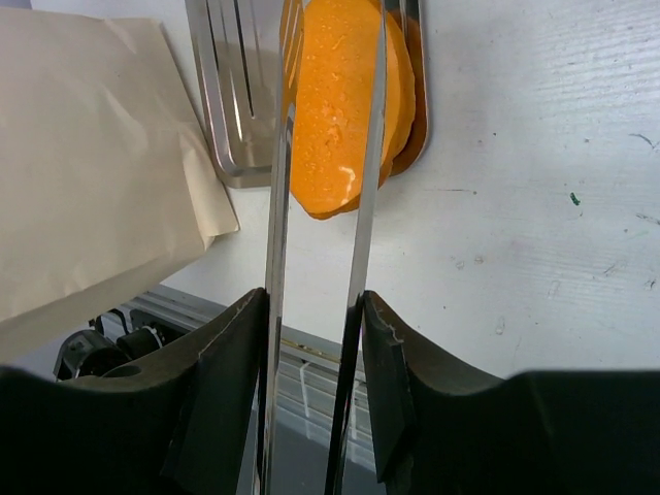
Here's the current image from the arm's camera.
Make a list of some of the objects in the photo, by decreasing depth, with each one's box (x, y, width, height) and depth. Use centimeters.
- black plastic part: [54, 330, 76, 51]; 54.3 cm
- metal tray: [186, 0, 242, 189]; 39.5 cm
- brown paper bag: [0, 8, 237, 354]; 35.8 cm

